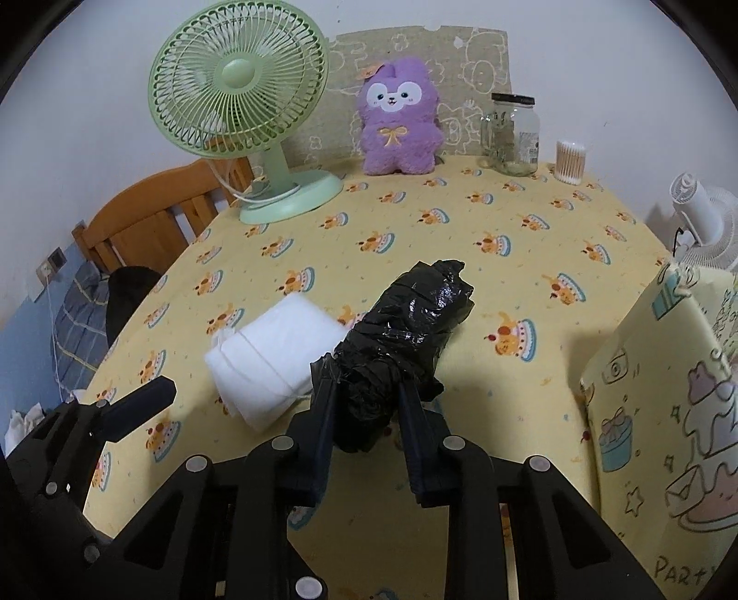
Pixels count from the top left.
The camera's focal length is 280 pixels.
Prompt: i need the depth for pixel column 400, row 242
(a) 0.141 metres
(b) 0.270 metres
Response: (b) 0.270 metres

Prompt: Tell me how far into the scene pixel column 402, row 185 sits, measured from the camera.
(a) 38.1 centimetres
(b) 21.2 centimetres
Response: (a) 38.1 centimetres

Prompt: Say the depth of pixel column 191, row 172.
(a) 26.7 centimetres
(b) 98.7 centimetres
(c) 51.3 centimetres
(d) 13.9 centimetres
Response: (c) 51.3 centimetres

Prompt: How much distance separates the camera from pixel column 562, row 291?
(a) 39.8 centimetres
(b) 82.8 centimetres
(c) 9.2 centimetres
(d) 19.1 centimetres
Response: (d) 19.1 centimetres

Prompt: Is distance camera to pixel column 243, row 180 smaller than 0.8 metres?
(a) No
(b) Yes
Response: (b) Yes

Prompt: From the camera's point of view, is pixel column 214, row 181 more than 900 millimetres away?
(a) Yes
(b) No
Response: (b) No

